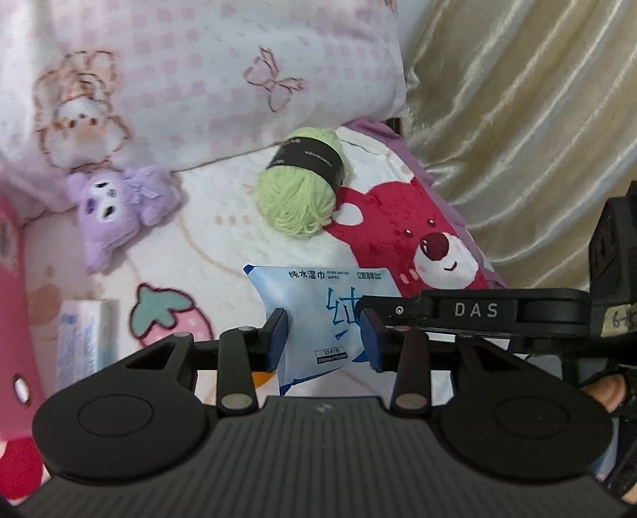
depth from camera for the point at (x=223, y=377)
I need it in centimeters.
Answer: 7.1cm from the camera.
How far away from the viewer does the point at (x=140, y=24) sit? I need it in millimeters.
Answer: The camera is 184mm from the point at (x=140, y=24).
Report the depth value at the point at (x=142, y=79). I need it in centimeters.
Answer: Its depth is about 21.5cm.
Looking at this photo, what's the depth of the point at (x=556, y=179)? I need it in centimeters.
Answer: Estimated at 46.7cm.
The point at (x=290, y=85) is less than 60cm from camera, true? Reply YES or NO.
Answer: YES
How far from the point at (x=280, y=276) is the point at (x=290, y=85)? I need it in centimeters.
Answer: Just about 24.7cm.
